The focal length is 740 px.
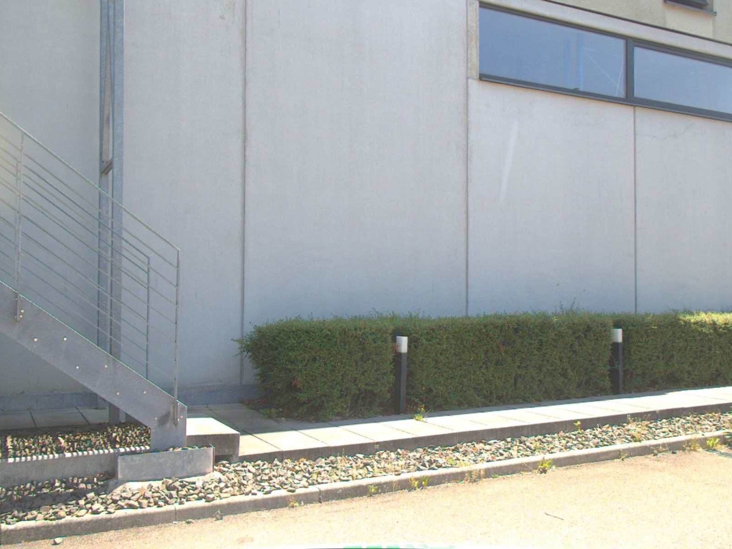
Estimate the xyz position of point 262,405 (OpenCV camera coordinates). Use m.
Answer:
(-1.04, 1.25, 7.44)

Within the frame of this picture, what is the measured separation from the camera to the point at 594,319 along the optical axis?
8.39 metres

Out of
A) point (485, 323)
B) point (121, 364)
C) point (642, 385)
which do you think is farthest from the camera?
point (642, 385)

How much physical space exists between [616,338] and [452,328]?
2.40 metres

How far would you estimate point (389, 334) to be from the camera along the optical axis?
7.16 m

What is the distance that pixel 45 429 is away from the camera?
597 cm

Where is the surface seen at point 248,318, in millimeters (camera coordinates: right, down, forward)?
(-1237, 439, 7787)

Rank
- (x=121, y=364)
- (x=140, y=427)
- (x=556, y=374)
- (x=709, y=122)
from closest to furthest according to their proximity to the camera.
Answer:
(x=140, y=427)
(x=121, y=364)
(x=556, y=374)
(x=709, y=122)

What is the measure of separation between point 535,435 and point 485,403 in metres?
1.13

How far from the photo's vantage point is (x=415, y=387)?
7480mm

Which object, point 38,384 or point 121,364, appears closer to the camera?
point 121,364

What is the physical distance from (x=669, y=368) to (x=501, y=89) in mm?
3865

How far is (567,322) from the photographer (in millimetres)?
8209

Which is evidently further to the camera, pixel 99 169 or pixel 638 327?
pixel 638 327

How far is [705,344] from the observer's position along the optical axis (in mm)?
9285

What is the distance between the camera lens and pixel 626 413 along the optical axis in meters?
7.21

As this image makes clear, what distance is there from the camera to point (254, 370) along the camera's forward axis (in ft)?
25.5

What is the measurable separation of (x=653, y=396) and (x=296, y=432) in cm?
398

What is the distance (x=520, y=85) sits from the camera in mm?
9510

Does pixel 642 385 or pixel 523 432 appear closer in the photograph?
pixel 523 432

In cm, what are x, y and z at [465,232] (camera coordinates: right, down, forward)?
(124, -49, 913)

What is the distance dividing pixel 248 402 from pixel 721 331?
241 inches

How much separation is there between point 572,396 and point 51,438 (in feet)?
17.9
